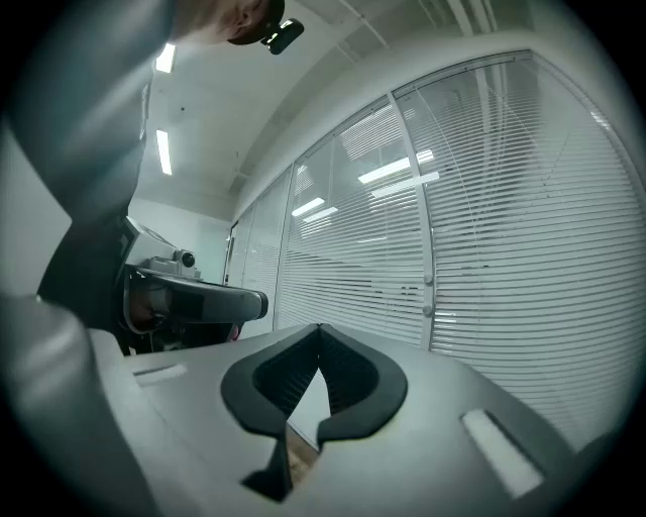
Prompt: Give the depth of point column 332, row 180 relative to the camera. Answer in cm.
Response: 93 centimeters

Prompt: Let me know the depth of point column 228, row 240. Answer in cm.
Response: 357 centimeters

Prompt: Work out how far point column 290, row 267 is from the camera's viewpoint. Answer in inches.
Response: 43 inches

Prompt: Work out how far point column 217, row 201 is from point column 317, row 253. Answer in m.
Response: 4.03 meters

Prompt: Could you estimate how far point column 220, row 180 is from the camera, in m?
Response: 3.19 meters

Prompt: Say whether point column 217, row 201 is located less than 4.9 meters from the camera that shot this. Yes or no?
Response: yes

